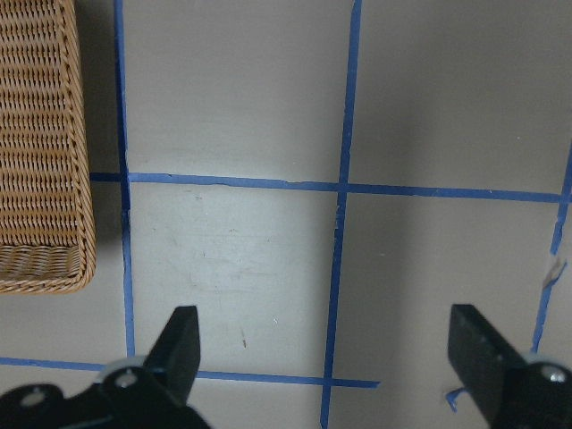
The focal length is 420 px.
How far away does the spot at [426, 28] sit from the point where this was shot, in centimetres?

approximately 41.1 centimetres

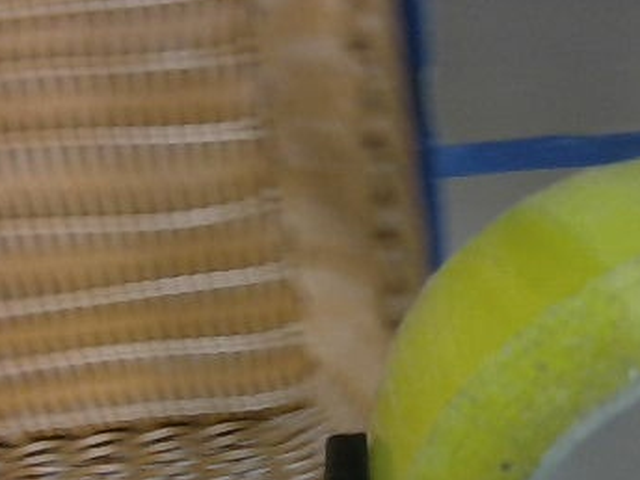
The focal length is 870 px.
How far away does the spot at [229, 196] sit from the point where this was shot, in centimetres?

approximately 26.9 centimetres

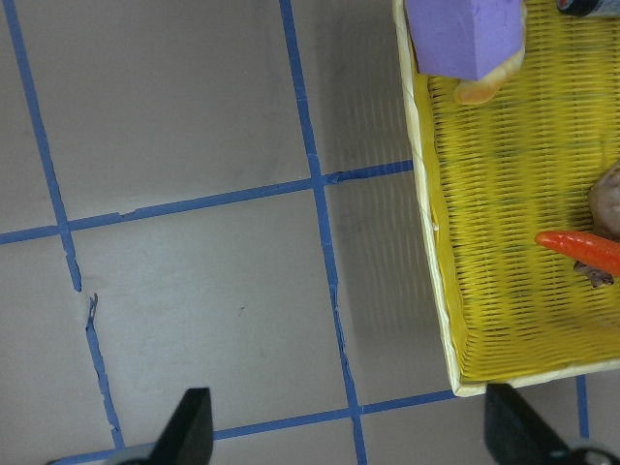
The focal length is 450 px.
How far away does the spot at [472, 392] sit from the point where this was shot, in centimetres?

approximately 37.2 centimetres

